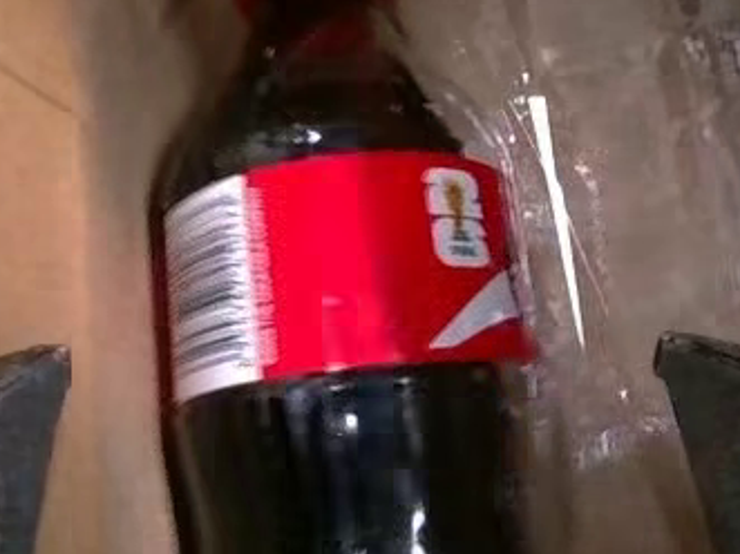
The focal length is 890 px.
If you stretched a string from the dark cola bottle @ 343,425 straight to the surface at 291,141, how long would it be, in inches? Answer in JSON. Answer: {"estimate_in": 1.7}
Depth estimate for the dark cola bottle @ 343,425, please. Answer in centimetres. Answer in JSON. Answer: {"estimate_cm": 12.0}
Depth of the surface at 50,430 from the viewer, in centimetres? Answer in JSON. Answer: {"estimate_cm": 8.6}
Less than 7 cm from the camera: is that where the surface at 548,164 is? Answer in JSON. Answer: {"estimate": false}
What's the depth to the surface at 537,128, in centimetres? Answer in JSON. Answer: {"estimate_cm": 17.2}
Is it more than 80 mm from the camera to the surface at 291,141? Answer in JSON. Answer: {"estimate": true}
